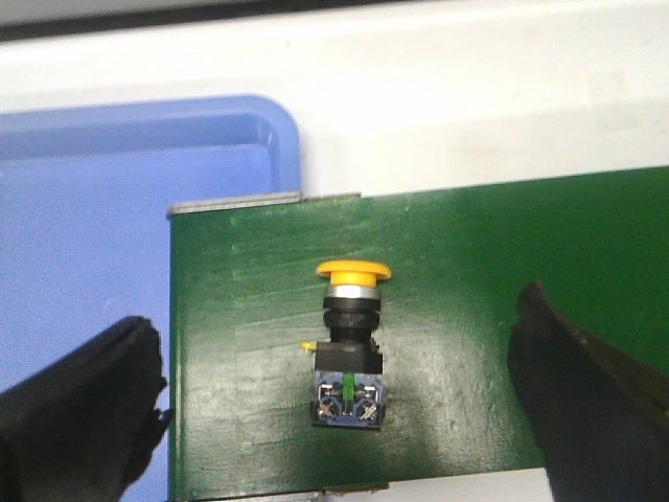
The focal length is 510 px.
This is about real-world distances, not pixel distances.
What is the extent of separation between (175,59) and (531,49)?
0.272 meters

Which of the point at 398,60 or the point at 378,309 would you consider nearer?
the point at 378,309

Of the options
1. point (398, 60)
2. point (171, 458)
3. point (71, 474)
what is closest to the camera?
point (71, 474)

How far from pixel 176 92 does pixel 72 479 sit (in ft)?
1.148

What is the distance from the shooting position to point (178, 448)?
0.256 m

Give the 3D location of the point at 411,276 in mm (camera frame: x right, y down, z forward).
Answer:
(41, 26, 277)

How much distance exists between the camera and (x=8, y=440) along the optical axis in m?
0.063

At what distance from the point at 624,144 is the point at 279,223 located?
25.6cm

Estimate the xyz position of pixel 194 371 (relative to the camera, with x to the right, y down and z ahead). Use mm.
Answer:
(-73, 75, 268)

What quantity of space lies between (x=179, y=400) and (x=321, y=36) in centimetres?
28.3

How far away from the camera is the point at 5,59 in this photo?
399mm

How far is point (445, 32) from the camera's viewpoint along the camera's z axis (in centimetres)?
40.0

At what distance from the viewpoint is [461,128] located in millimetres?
376

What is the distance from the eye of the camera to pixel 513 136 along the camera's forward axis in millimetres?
373

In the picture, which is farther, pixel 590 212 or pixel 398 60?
pixel 398 60

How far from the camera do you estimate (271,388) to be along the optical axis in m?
0.263

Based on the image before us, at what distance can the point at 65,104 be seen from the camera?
386 mm

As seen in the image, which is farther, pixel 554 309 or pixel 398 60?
pixel 398 60

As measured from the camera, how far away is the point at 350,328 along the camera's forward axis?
255 millimetres

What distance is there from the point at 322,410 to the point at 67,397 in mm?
183

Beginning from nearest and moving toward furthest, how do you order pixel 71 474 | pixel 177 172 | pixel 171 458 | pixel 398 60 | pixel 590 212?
pixel 71 474, pixel 171 458, pixel 590 212, pixel 177 172, pixel 398 60

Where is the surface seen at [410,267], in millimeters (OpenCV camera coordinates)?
(41, 21, 278)

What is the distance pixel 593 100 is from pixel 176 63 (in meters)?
0.313
